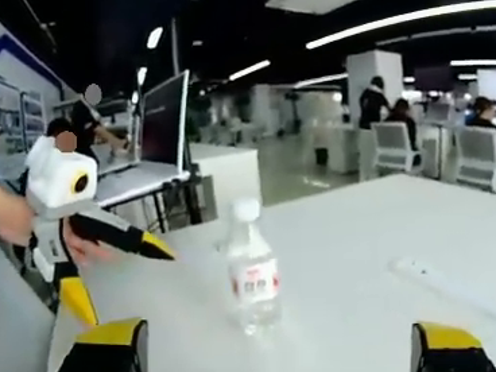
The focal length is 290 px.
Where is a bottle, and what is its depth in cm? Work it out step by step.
Pixel: (252, 267)
Edges: (229, 269), (276, 262)
Size in pixels = sqrt((276 - 229)**2 + (269 - 262)**2) = 48 px
True size ~ 5.2 cm
Depth = focal length * true size / size in pixels = 290 * 5.2 / 48 = 31.4 cm
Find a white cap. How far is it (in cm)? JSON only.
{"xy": [247, 208], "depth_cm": 29.8}
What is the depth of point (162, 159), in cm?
70.8
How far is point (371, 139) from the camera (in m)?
3.28
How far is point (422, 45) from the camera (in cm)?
430.1
